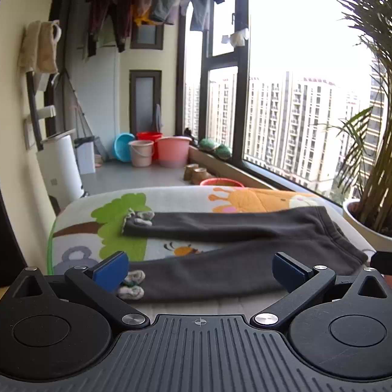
Tell me the distance between the camera and the bin at (86,154).
Answer: 220.7 centimeters
distance from the bin at (86,154) to the white cylinder at (60,169)?
Answer: 174.3 centimeters
the depth at pixel (229,138)?
Answer: 213.5 centimeters
Which is the closer of the two, pixel (173,269) or the white cylinder at (60,169)?
Answer: pixel (173,269)
Where along the depth axis is the cartoon-printed mat at (84,241), counting from the camera?
Answer: 38.3 centimeters
What's the depth of pixel (249,156) in this frame?
Answer: 191.6 centimeters
For this image, determine the depth of pixel (100,374).
Answer: 3.7 centimeters
Please identify which of pixel (310,38) and pixel (116,40) is nearest the camera.
Answer: pixel (310,38)
